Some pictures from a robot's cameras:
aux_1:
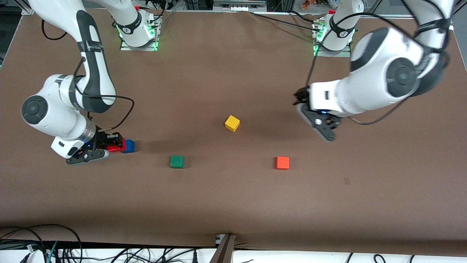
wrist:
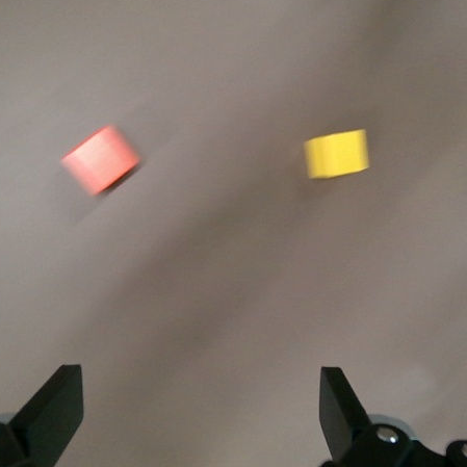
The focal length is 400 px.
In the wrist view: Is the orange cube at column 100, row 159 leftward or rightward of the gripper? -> left
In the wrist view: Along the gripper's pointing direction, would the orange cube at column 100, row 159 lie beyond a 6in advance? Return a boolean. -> True
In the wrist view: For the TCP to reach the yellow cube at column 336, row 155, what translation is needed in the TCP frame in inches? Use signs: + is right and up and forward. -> [5.7, 4.5, 14.0]
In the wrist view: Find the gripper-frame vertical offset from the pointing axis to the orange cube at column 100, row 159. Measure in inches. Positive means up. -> 4.1
